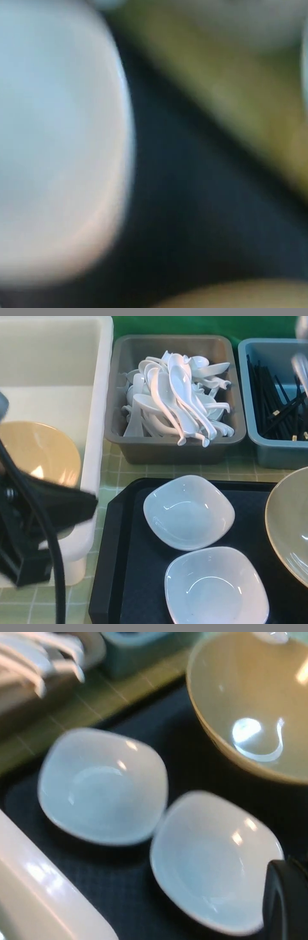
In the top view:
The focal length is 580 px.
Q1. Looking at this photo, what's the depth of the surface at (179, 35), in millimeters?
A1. 320 millimeters from the camera.

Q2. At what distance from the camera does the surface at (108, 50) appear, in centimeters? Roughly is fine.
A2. The depth is 30 centimeters.

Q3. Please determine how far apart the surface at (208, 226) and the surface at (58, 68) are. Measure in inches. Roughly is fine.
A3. Roughly 5 inches in a straight line.

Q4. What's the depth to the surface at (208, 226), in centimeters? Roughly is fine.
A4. It's 31 centimeters away.

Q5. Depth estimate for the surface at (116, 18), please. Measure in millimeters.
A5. It's roughly 322 millimeters from the lens.

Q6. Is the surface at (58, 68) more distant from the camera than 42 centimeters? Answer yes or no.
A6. no

